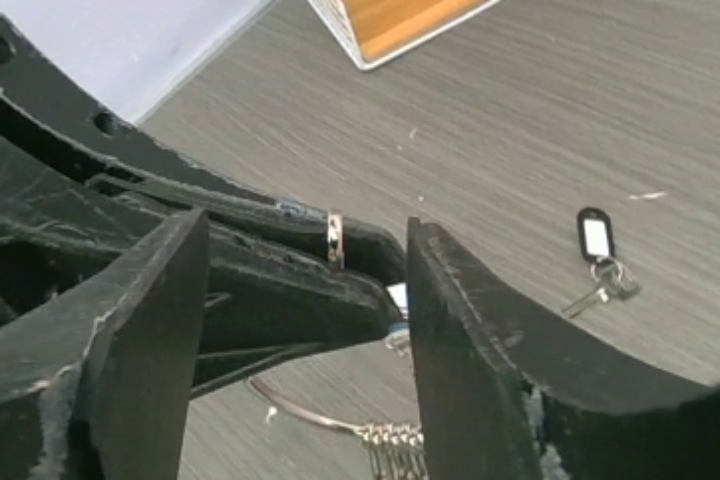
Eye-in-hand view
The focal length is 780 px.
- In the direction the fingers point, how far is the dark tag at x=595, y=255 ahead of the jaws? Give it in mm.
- Approximately 187 millimeters.
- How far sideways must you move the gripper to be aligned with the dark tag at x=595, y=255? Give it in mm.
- 183 millimeters right.
